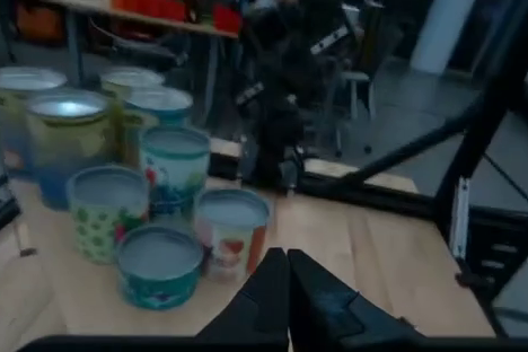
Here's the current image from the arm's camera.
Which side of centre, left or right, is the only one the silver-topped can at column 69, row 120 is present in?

left

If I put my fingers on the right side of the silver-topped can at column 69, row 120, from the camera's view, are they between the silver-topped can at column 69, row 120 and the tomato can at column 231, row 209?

yes

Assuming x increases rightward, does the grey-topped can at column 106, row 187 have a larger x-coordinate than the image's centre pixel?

no

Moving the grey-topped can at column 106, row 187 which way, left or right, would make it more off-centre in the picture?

left

